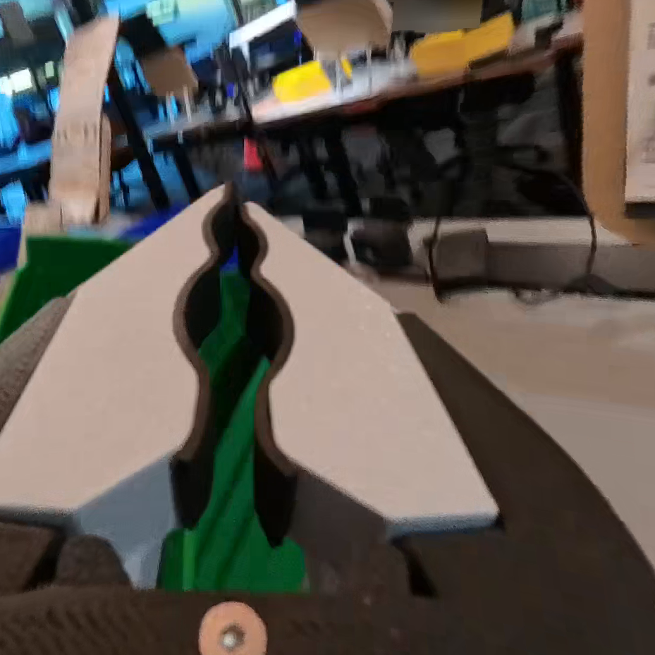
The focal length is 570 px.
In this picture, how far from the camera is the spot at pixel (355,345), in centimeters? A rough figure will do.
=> 9
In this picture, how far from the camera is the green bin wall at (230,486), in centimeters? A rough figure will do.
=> 28
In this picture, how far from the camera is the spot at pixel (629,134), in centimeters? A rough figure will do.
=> 42
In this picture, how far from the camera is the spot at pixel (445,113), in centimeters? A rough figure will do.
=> 201
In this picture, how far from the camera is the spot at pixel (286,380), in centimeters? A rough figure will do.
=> 8
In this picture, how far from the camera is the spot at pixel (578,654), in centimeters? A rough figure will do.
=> 6
